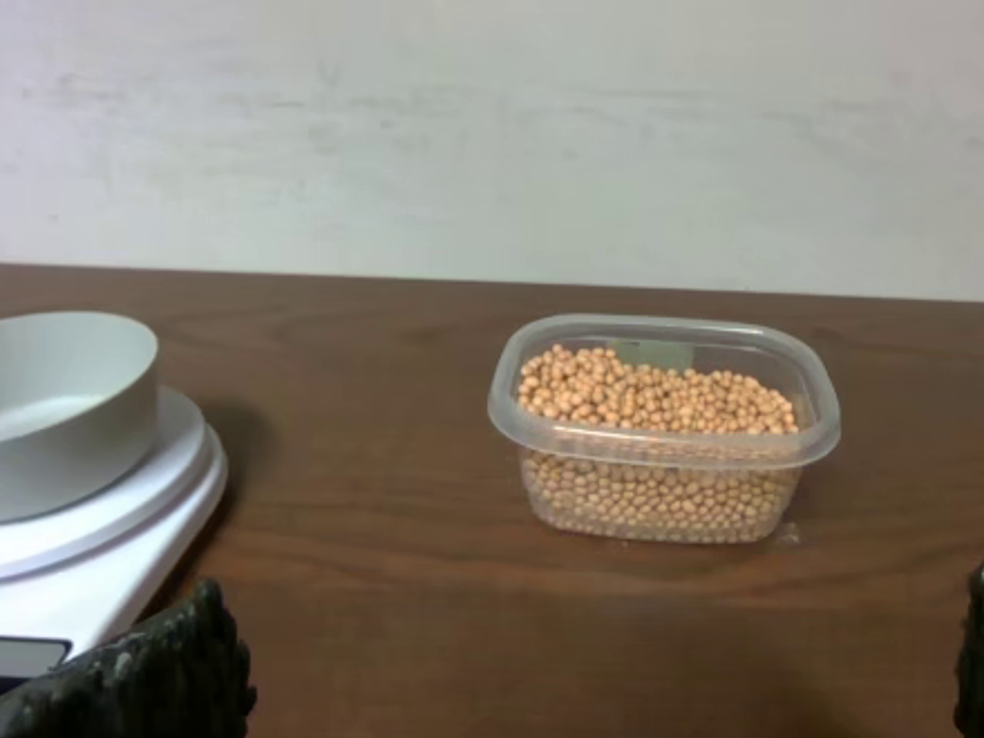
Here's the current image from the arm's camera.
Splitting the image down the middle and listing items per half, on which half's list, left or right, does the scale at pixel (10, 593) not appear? Right.
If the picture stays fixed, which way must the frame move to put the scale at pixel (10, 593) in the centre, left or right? Left.
